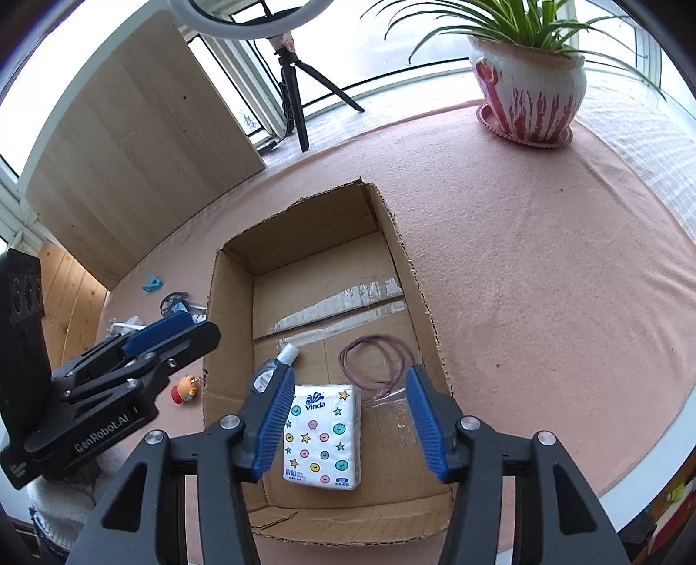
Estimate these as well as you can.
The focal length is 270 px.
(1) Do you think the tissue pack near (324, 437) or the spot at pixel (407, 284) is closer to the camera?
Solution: The tissue pack near (324, 437)
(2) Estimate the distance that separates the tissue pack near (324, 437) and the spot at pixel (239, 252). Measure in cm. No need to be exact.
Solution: 20 cm
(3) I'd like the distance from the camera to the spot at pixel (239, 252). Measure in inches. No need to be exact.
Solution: 10 in
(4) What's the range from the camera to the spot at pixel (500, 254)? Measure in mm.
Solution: 213 mm
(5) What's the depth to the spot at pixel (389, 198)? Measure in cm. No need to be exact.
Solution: 28 cm
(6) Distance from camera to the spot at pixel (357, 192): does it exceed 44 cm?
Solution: Nope
